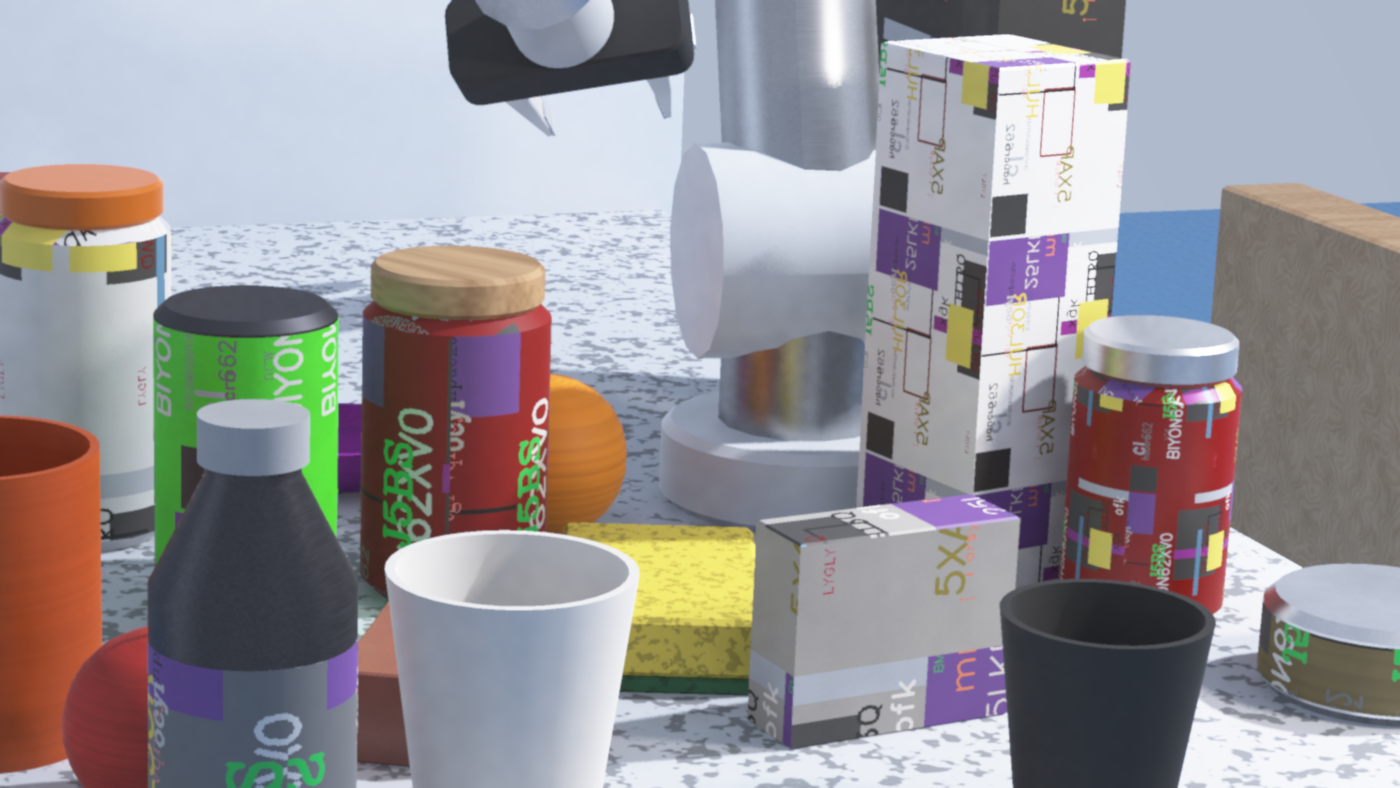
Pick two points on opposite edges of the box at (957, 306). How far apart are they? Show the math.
True span ≈ 9.4 cm
Edges: (867, 300), (1103, 318)
Span in pixels = √((1103 − 867)² + (318 − 300)²) = 237 px
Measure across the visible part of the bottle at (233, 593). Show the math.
True span ≈ 5.6 cm
Edges: (147, 593), (357, 593)
Span in pixels = 357 − 147 = 210 px
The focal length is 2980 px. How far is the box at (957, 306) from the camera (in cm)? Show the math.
Depth = focal length × true span / span in pixels = 2980 × 9.4 / 237 = 118.2 cm
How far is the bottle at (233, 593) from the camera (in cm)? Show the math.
Depth = focal length × true span / span in pixels = 2980 × 5.6 / 210 = 79.5 cm
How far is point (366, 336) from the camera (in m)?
1.115
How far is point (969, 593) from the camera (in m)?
1.021
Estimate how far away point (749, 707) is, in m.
1.024
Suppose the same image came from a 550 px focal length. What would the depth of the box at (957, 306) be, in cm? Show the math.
Depth = focal length × true span / span in pixels = 550 × 9.4 / 237 = 21.8 cm
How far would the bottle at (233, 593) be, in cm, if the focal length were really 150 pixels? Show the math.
Depth = focal length × true span / span in pixels = 150 × 5.6 / 210 = 4.0 cm
